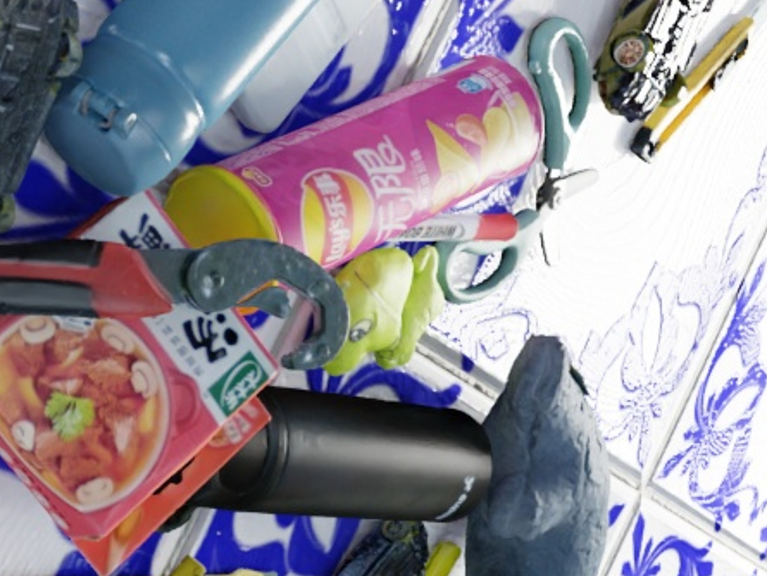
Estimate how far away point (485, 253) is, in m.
0.930
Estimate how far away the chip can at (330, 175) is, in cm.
78.4
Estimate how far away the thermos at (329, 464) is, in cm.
83.9
